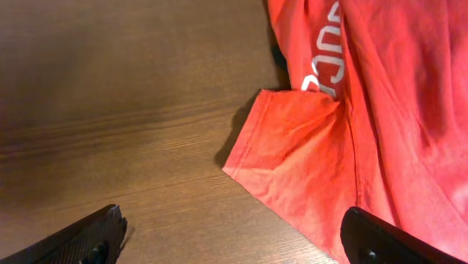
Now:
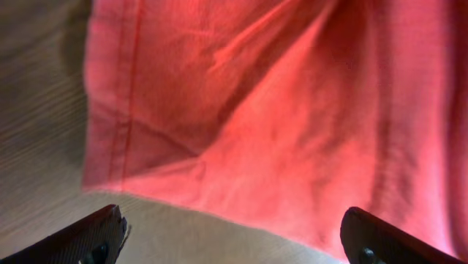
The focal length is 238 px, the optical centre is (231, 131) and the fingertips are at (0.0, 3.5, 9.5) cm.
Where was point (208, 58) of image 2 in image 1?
[286, 131]
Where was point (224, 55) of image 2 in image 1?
[292, 132]
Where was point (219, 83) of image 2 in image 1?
[288, 141]
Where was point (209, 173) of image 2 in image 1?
[274, 182]
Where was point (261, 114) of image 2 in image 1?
[303, 159]
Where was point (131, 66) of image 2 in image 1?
[259, 126]
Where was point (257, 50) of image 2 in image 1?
[306, 134]
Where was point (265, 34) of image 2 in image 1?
[310, 127]
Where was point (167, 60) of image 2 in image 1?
[271, 128]
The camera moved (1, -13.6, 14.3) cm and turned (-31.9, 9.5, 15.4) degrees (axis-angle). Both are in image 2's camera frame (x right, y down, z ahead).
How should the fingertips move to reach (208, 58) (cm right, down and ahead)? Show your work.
Match in image 1: (286, 131)
Lens distortion: small
Without the rotation = (286, 131) rotated by (31.9, -9.5, -15.4) degrees = (229, -26)
Disparity in y = -26 - 58 = -84 px
Pixels from centre = -26 - 131 = -157 px
Depth = (focal length × move down - pixels from centre × move ahead) / disparity = (238 × (-13.6) - (-157) × 14.3) / (-84) = (-3236.8 - (-2245.1)) / (-84) = -991.7 / (-84) = 11.8 cm
Right of the camera = (x - centre x) × depth / focal length = (208 - 231) × 11.8 / 238 = -1.1 cm
Down from the camera = (y - centre y) × depth / focal length = (58 - 131) × 11.8 / 238 = -3.6 cm
Offset = (right, down, depth) - fingertips = (-1.1, -3.6, 11.8) - (0.0, 3.5, 9.5) = (-1.1, -7.1, 2.3) cm
If I closed now, would that point be between the fingertips? no
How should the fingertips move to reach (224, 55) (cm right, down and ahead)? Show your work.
Match in image 1: (292, 132)
Lens distortion: small
Without the rotation = (292, 132) rotated by (31.9, -9.5, -15.4) degrees = (236, -27)
Disparity in y = -27 - 55 = -82 px
Pixels from centre = -27 - 131 = -158 px
Depth = (focal length × move down - pixels from centre × move ahead) / disparity = (238 × (-13.6) - (-158) × 14.3) / (-82) = (-3236.8 - (-2259.4)) / (-82) = -977.4 / (-82) = 11.9 cm
Right of the camera = (x - centre x) × depth / focal length = (224 - 231) × 11.9 / 238 = -0.3 cm
Down from the camera = (y - centre y) × depth / focal length = (55 - 131) × 11.9 / 238 = -3.8 cm
Offset = (right, down, depth) - fingertips = (-0.3, -3.8, 11.9) - (0.0, 3.5, 9.5) = (-0.3, -7.3, 2.4) cm
If I closed now, would that point be between the fingertips? no
